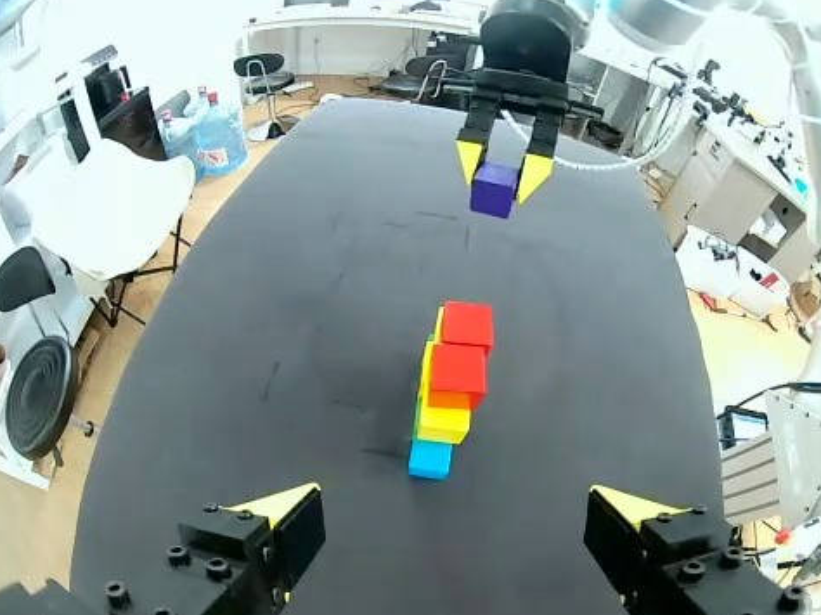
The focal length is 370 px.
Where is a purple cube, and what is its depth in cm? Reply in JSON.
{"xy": [496, 181], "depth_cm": 23.6}
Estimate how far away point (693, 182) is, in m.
1.566
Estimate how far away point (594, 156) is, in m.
0.627
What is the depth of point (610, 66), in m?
1.765
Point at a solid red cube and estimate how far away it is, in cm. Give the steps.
Position in the image: (468, 324)
Edge pixels: (444, 319), (492, 330)
Apparent size = √((492 − 444)² + (330 − 319)²) = 49 px
Real size ≈ 3.1 cm
Distance = focal length × real size ÷ apparent size = 370 × 3.1 ÷ 49 = 23.4 cm
